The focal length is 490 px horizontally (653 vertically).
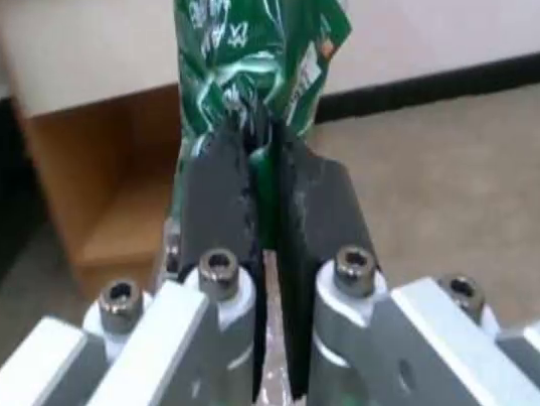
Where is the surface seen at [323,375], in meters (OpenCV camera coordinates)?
(0.010, 0.025, 0.099)

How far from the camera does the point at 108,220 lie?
85.5 centimetres

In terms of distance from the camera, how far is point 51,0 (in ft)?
2.002

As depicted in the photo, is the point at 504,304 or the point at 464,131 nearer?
the point at 504,304

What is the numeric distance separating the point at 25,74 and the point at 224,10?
2.068 feet

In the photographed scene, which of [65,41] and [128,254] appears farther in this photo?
[128,254]

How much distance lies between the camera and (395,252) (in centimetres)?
77.6

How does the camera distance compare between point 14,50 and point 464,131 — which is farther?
point 464,131

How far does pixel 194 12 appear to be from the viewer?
0.142m

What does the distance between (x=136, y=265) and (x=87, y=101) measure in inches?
8.77

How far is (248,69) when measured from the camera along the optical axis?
0.138m

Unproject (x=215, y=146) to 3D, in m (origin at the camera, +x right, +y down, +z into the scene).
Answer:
(-0.014, -0.011, 0.126)

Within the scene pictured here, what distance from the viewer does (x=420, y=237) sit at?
78.5cm

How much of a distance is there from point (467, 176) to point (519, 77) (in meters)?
0.251

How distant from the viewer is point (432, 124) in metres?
0.982

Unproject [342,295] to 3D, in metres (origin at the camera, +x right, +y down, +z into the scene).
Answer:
(0.013, 0.013, 0.096)

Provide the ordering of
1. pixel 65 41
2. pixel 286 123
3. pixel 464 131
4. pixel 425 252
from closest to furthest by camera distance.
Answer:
1. pixel 286 123
2. pixel 65 41
3. pixel 425 252
4. pixel 464 131

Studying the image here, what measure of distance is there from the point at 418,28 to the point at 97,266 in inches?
27.12

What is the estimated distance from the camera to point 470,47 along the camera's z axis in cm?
98.3

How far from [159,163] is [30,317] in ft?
1.037

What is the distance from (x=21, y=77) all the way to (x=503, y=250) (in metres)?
0.709

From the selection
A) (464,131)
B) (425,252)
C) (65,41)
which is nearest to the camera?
(65,41)

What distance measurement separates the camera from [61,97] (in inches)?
26.49
